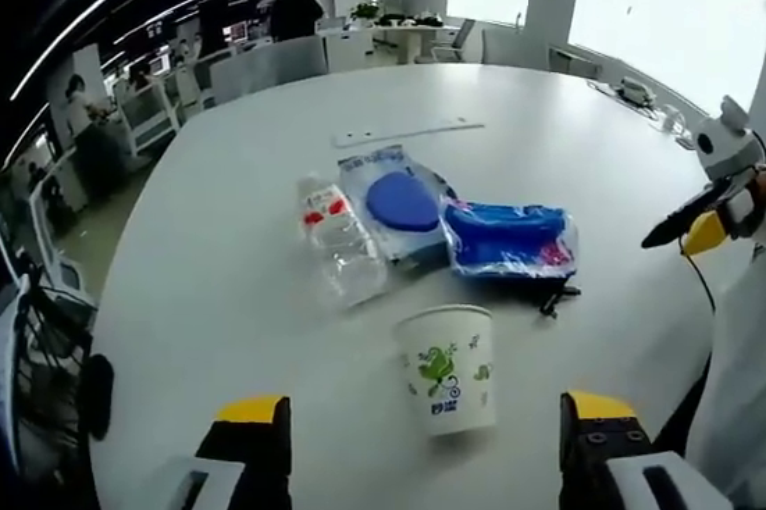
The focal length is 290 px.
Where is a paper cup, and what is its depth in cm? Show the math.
Pixel: (442, 341)
Edge pixels: (404, 378), (492, 360)
Size in pixels = √((492 - 404)² + (378 - 360)²) = 90 px
Actual size ≈ 5.9 cm
Distance from the camera = focal length × actual size / size in pixels = 290 × 5.9 / 90 = 19.0 cm
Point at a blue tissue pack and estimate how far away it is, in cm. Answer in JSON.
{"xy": [495, 241], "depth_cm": 26.7}
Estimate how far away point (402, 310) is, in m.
0.261
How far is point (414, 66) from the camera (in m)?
0.881
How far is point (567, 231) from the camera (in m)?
0.273
